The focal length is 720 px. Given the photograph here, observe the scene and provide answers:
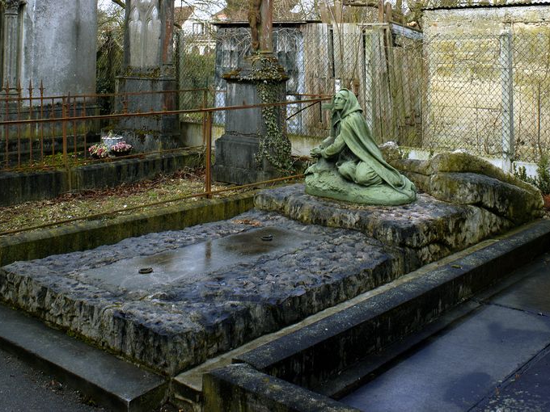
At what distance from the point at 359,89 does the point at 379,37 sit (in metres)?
0.99

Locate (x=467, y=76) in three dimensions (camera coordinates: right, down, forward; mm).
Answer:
(3326, -2238, 12381)

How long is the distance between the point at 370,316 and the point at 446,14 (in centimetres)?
940

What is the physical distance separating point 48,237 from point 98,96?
688cm

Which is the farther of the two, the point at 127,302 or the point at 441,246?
the point at 441,246

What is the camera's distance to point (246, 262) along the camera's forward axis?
6014 mm

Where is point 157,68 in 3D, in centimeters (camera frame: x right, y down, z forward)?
(-209, -245, 1283)

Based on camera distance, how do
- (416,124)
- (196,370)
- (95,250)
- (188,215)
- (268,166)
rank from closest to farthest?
(196,370) → (95,250) → (188,215) → (268,166) → (416,124)

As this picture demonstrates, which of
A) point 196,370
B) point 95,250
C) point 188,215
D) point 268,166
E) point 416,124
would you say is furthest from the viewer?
point 416,124

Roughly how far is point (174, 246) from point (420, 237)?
2.25 meters

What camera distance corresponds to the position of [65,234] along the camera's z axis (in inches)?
258

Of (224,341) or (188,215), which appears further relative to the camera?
(188,215)

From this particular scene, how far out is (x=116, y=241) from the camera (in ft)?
23.1

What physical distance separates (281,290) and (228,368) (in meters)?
1.35

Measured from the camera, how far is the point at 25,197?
957cm

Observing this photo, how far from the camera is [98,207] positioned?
9.39m

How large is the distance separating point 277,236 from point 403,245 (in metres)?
1.22

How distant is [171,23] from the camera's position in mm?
13028

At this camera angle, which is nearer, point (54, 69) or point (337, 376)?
point (337, 376)

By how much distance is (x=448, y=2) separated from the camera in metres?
18.8

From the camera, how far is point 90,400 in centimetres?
429

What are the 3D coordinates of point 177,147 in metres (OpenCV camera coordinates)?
(-1.73, -1.04, 12.80)

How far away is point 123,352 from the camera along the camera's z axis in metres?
4.64
